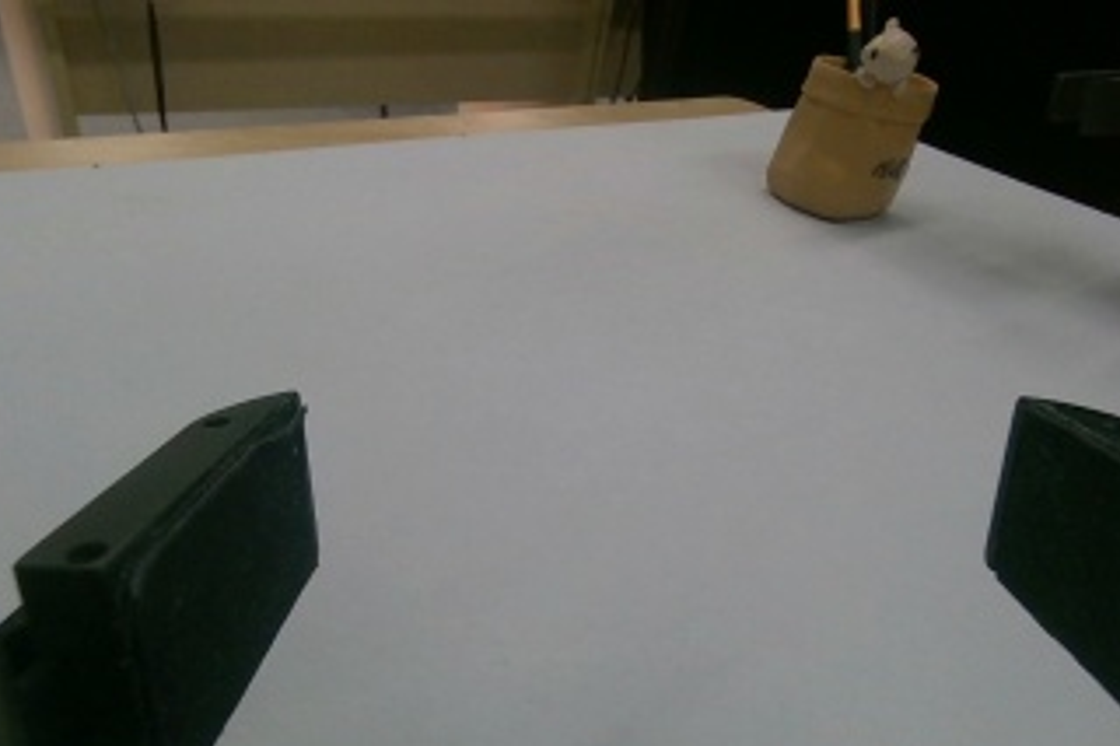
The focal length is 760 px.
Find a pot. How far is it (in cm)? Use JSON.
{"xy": [848, 141], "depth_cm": 42.3}
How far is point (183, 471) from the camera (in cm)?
7.4
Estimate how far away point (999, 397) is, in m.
0.31
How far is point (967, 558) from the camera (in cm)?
22.8
